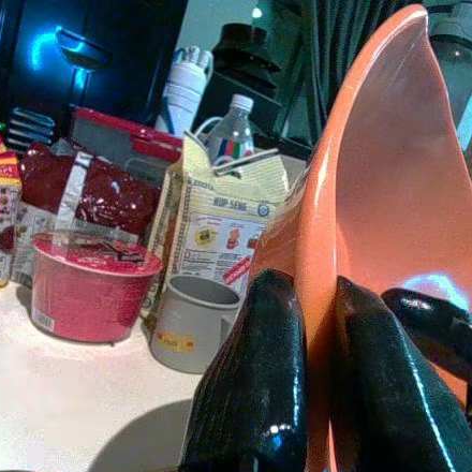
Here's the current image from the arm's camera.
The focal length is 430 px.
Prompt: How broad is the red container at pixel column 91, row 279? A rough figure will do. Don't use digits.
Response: One hundred six millimetres

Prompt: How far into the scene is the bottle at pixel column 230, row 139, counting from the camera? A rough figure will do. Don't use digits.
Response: Five hundred eighty millimetres

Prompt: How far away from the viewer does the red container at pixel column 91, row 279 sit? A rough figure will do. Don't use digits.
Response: Four hundred five millimetres

